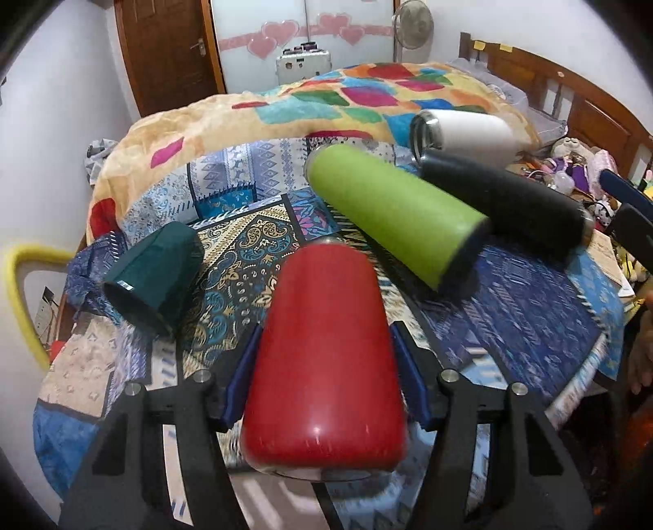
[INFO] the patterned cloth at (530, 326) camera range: 15 cm
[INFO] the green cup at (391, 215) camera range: 17 cm
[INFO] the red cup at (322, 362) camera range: 8 cm
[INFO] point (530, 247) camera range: 20 cm
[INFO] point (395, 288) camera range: 19 cm
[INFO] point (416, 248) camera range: 16 cm
